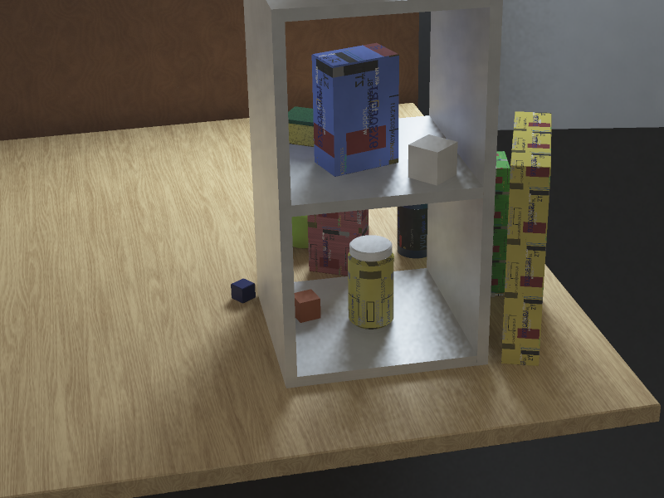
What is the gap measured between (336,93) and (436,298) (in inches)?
17.16

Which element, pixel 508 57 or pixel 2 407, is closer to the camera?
pixel 2 407

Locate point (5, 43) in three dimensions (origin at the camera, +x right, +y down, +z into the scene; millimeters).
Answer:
(-668, -420, 2626)

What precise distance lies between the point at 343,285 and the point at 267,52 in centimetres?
52.4

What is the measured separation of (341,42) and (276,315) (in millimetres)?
1086

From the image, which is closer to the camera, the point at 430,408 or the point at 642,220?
the point at 430,408

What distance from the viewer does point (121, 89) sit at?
2.720 metres

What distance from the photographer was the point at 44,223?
233.4 cm

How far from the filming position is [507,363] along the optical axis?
73.51 inches

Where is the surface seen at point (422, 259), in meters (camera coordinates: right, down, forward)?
(0.153, 0.018, 2.177)

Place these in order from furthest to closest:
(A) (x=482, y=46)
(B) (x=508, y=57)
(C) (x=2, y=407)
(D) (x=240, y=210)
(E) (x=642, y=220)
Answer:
(B) (x=508, y=57)
(E) (x=642, y=220)
(D) (x=240, y=210)
(C) (x=2, y=407)
(A) (x=482, y=46)

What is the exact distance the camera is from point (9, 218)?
7.730 ft

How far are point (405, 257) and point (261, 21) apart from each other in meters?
0.628

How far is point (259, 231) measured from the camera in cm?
196.0

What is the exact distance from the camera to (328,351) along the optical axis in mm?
1878

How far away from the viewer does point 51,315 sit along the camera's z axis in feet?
6.638

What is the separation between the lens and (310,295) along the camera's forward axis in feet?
6.431
